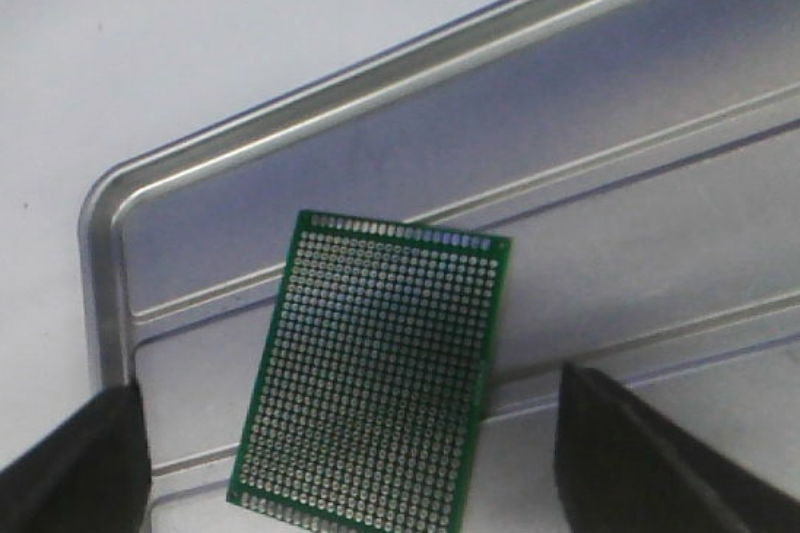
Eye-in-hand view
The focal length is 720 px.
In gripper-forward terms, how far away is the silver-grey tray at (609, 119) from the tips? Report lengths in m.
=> Approx. 0.084 m.
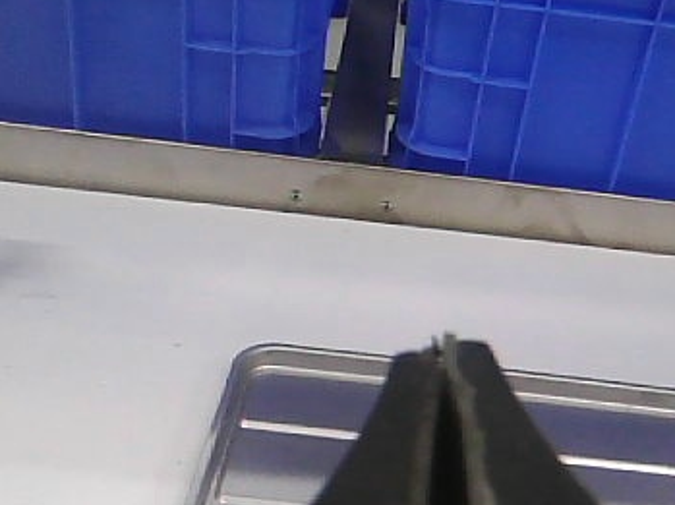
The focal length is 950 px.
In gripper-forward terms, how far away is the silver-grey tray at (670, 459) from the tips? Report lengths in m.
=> Approx. 0.252 m.
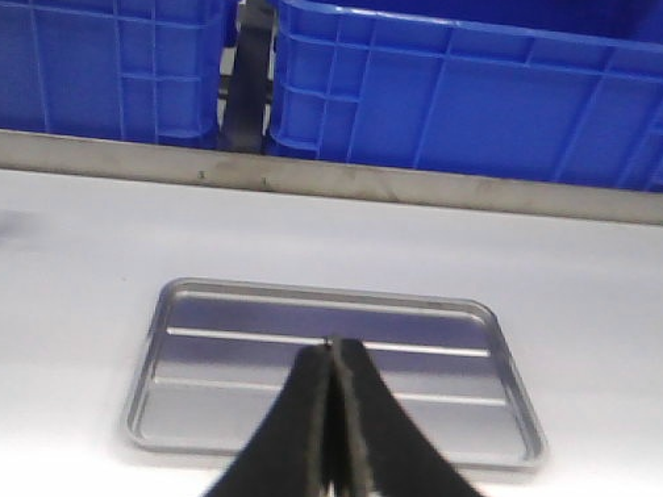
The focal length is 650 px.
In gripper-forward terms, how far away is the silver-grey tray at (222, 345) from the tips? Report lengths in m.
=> Approx. 0.263 m.
